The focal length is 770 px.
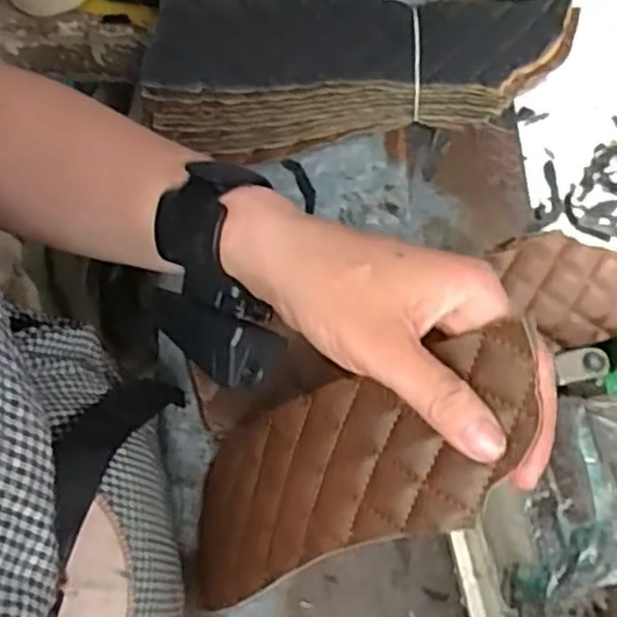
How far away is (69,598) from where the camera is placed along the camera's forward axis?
1.008 ft

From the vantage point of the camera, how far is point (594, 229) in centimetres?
50.8

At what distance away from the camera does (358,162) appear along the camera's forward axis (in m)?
0.538

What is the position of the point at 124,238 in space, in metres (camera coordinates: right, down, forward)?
(-0.085, -0.032, 0.351)

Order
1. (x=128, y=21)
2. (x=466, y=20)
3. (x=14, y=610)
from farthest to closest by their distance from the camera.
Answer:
(x=128, y=21), (x=466, y=20), (x=14, y=610)

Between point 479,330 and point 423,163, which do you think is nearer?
point 479,330

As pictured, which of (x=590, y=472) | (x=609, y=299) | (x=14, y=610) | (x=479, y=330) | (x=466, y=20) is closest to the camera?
(x=14, y=610)

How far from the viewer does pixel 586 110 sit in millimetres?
540

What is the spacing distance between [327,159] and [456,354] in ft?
0.918

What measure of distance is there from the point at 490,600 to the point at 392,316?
0.220 meters

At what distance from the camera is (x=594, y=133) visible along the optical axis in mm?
535

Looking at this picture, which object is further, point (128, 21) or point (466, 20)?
point (128, 21)

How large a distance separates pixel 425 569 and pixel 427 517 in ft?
0.553

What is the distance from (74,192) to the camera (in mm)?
347

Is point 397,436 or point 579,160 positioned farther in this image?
point 579,160

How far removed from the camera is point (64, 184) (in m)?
0.348

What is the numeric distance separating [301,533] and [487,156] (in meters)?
0.307

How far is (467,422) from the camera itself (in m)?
0.279

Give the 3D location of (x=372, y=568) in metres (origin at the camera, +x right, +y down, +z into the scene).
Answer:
(0.037, 0.150, 0.451)

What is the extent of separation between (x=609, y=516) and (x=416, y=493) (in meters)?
0.091

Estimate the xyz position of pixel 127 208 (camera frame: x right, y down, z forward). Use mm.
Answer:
(-81, -45, 337)

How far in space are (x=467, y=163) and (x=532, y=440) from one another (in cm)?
29.0

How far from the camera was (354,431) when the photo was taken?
0.317 meters
